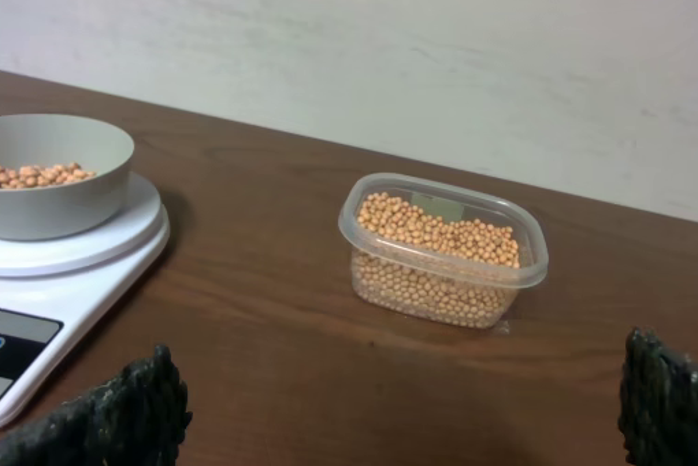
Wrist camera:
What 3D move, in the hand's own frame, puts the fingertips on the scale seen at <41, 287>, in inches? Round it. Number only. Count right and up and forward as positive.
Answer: -9, -3, 7
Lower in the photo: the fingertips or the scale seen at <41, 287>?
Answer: The fingertips.
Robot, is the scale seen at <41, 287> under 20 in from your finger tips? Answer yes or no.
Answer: Yes.
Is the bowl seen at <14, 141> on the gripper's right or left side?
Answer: left
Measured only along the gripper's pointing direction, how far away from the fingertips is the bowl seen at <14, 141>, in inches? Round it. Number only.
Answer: 10
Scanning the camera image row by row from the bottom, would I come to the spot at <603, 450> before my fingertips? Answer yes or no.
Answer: Yes.
